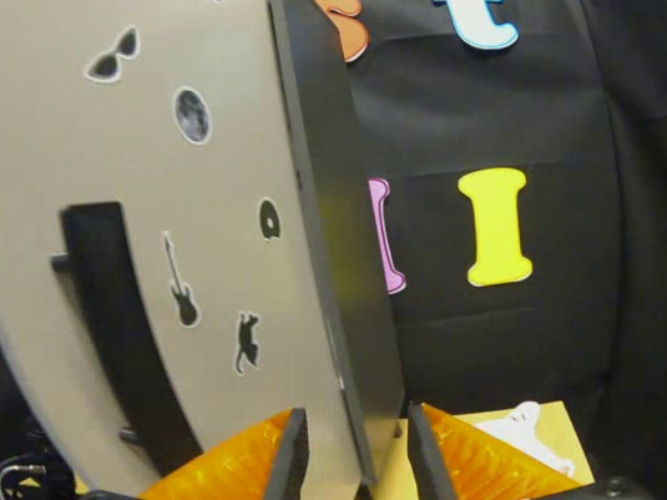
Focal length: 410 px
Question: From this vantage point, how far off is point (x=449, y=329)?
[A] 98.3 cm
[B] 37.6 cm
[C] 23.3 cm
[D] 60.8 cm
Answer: A

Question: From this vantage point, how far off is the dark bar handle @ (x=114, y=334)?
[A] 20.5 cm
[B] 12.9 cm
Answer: B

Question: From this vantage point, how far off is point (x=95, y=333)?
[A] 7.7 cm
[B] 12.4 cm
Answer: B

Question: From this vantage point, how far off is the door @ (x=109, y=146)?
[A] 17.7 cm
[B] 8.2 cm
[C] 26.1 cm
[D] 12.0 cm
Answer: A

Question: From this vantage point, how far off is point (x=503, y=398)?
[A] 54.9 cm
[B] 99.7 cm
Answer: B

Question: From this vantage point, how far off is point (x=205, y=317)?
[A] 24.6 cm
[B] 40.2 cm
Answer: A

